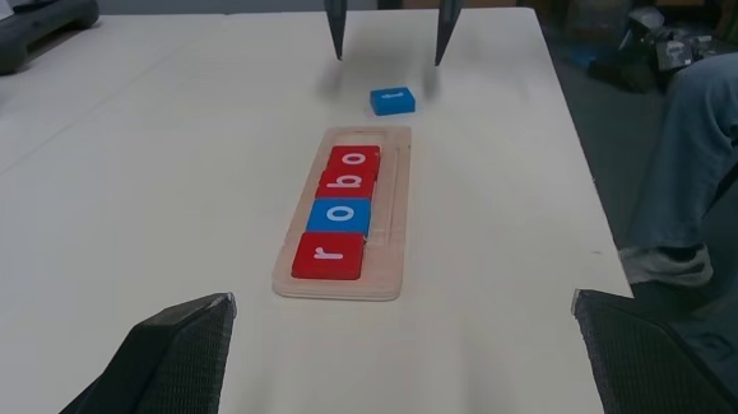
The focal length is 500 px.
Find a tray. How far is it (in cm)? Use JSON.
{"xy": [337, 288], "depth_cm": 23.7}
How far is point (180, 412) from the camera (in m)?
0.07
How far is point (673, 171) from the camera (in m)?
0.99
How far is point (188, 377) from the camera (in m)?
0.08
